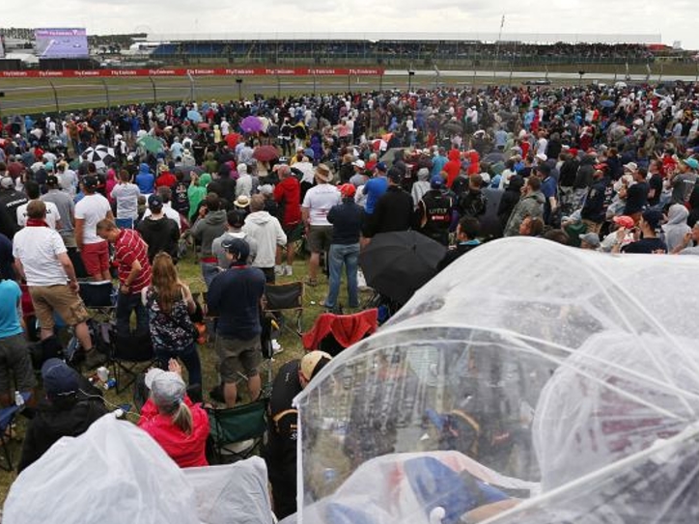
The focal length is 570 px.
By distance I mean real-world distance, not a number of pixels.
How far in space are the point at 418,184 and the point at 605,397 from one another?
31.2ft

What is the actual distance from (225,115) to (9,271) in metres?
19.6

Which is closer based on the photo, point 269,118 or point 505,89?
point 269,118

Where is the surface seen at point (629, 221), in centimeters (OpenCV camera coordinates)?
(347, -48, 775)

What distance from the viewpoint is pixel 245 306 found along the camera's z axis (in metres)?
5.33

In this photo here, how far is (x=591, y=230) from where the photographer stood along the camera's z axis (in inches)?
453

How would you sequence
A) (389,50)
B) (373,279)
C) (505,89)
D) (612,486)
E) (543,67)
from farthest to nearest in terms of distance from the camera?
(389,50), (543,67), (505,89), (373,279), (612,486)

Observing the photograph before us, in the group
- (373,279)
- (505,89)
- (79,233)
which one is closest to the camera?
(373,279)

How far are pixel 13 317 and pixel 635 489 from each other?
5329 mm

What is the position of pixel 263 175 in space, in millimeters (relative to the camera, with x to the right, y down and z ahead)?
(-2192, -2153, 14221)

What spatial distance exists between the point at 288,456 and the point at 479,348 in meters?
2.49

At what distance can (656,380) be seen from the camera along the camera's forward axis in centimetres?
121

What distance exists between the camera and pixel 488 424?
1.51 meters

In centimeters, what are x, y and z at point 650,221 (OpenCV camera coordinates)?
(376, -49, 787)

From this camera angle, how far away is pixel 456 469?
150 centimetres

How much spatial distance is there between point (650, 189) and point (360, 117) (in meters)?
15.3

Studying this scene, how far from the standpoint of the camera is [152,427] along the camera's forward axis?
3.40 meters

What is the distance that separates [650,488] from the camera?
1089 millimetres

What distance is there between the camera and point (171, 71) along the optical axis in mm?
55763

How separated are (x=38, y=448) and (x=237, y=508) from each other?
1946 millimetres

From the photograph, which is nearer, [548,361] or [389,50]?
[548,361]

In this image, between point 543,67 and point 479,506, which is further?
point 543,67

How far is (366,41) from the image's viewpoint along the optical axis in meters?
82.8
